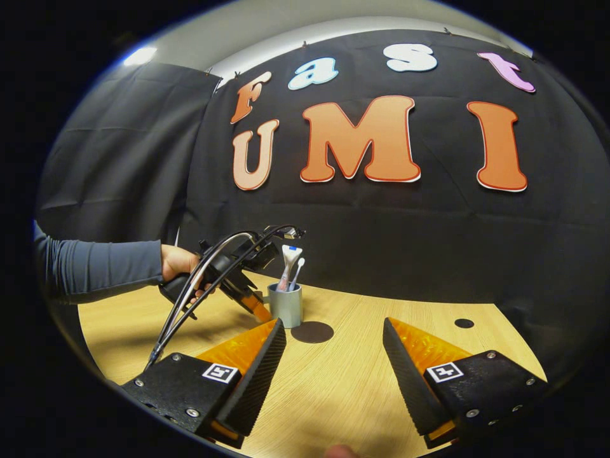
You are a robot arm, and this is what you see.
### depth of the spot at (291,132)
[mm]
I'd estimate 626 millimeters.

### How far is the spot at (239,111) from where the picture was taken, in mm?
Approximately 787 millimeters.

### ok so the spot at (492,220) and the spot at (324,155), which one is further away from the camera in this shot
The spot at (324,155) is deeper.

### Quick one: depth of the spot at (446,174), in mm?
Approximately 389 millimeters.

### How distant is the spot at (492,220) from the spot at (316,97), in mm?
That's roughly 682 millimeters.

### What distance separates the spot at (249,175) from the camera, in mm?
Its depth is about 759 millimeters.

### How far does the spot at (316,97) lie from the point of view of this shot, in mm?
Approximately 557 millimeters.

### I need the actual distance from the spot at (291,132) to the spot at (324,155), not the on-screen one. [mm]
177 millimeters or so.

